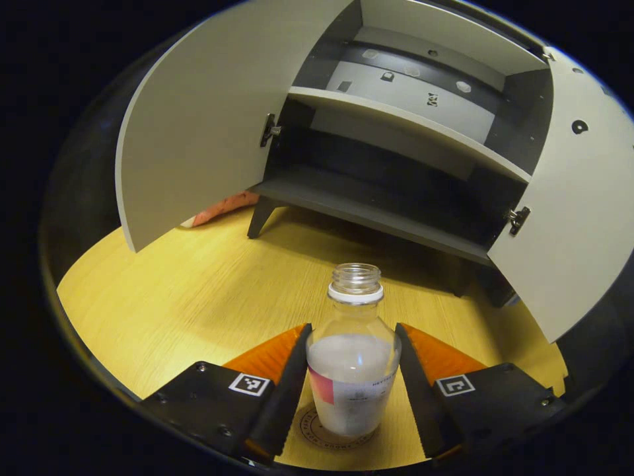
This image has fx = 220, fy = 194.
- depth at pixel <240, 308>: 26.7 centimeters
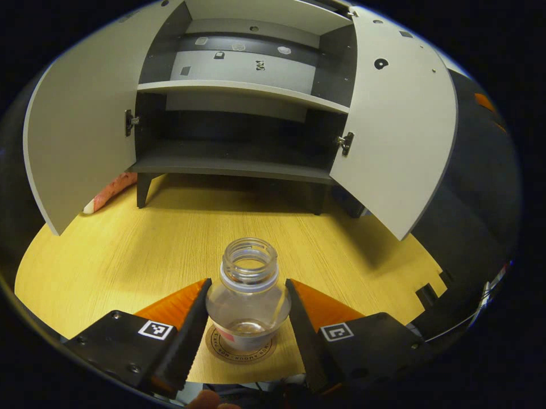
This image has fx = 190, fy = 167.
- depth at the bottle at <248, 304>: 9.9 centimeters
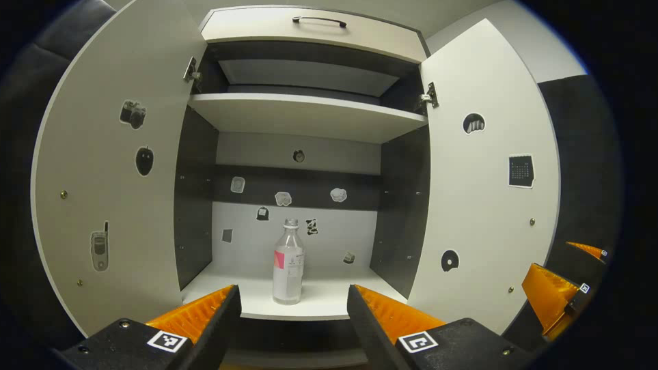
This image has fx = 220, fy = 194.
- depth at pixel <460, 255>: 27.9 centimeters
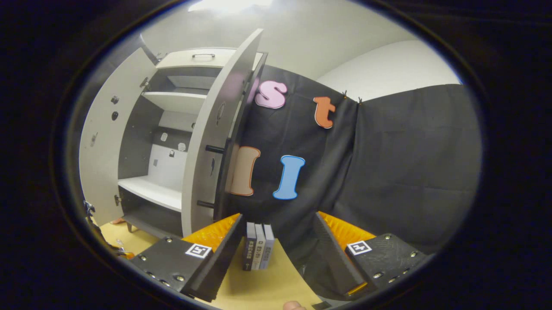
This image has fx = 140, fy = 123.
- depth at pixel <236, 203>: 81.6 centimeters
